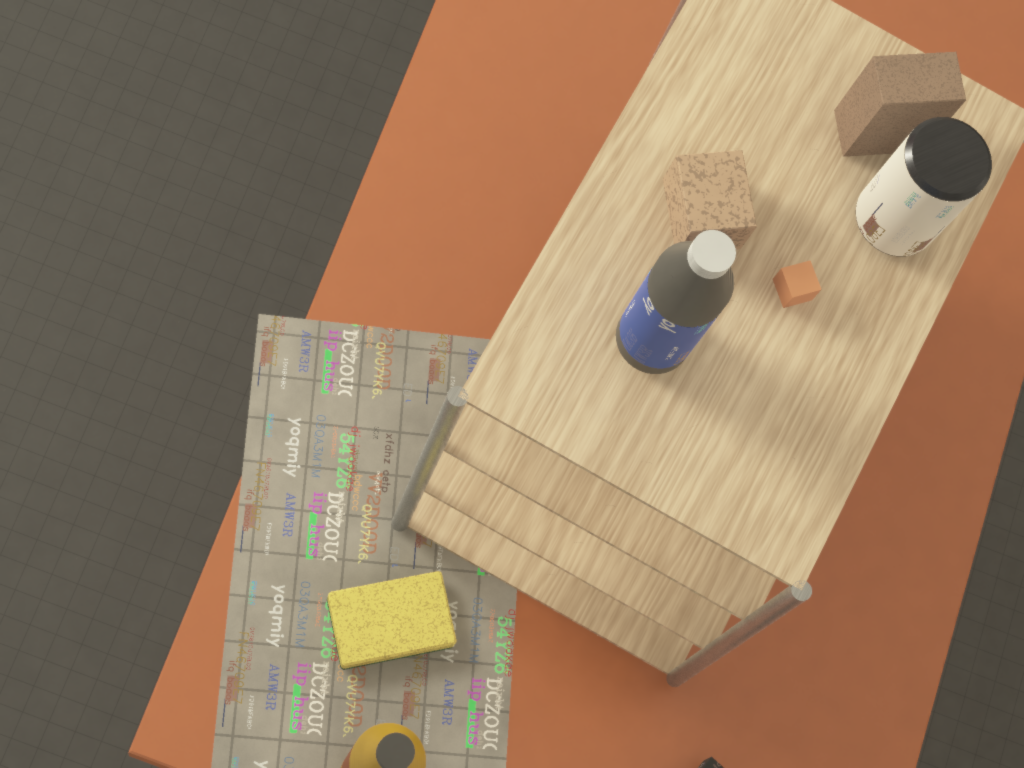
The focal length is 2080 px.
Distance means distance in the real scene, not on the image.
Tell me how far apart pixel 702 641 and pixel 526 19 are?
2.205 ft

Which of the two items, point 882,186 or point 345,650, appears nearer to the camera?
point 882,186

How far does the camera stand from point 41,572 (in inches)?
102.08

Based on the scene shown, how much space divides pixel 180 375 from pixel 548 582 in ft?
3.08

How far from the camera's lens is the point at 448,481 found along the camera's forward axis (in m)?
1.78

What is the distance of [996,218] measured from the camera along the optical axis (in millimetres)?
2090

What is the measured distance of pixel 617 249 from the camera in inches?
62.00

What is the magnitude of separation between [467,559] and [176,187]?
1051 millimetres

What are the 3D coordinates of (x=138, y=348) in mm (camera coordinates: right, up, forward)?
(-483, 46, 2697)

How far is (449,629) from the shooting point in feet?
6.09

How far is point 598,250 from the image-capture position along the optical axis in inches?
61.90

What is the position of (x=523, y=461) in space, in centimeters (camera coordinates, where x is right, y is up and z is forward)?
(0.9, -6.2, 165.3)

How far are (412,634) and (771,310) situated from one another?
0.48m

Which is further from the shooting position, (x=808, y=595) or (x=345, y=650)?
(x=345, y=650)

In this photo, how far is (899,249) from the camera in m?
1.59

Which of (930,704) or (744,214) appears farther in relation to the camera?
(930,704)

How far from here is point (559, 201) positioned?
2021mm
